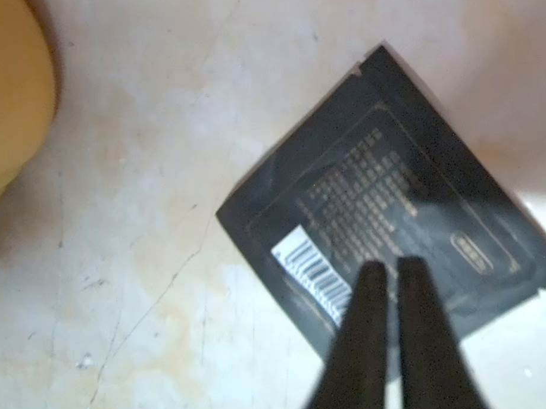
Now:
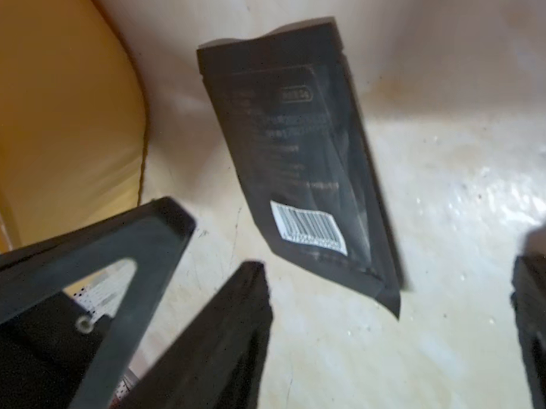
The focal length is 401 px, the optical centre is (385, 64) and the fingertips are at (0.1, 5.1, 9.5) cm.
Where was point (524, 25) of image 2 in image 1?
out of view
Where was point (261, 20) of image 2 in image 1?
[332, 54]
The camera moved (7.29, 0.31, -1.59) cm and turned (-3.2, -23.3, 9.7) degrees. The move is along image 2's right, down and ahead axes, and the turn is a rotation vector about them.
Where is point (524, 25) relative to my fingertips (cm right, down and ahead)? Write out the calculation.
In image 1: out of view, so can't triangulate
Depth by eye ≈ 8.1 cm
Right of the camera = (x - centre x) · depth / focal length = (524 - 385) · 8.1 / 401 = 2.8 cm
Down from the camera = (y - centre y) · depth / focal length = (25 - 64) · 8.1 / 401 = -0.8 cm
Offset = (right, down, depth) - fingertips = (2.8, -0.8, 8.1) - (0.1, 5.1, 9.5) = (2.7, -5.9, -1.4) cm
If I closed now, would that point be between the fingertips? no
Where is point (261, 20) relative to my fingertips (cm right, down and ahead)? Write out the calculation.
In image 1: (332, 54)
Lens distortion: small
Corrected for the turn = (332, 54) rotated by (3.2, 23.3, -9.7) degrees = (495, 26)
Disparity in x = 495 - 261 = 234 px
Pixels from centre = 495 - 385 = 110 px
Depth = (focal length · move right - pixels from centre · move ahead) / disparity = (401 · 7.29 - 110 · (-1.59)) / 234 = (2923.29 - (-174.9)) / 234 = 3098.19 / 234 = 13.2 cm
Right of the camera = (x - centre x) · depth / focal length = (261 - 385) · 13.2 / 401 = -4.1 cm
Down from the camera = (y - centre y) · depth / focal length = (20 - 64) · 13.2 / 401 = -1.4 cm
Offset = (right, down, depth) - fingertips = (-4.1, -1.4, 13.2) - (0.1, 5.1, 9.5) = (-4.2, -6.5, 3.7) cm
If I closed now, would that point be between the fingertips? no
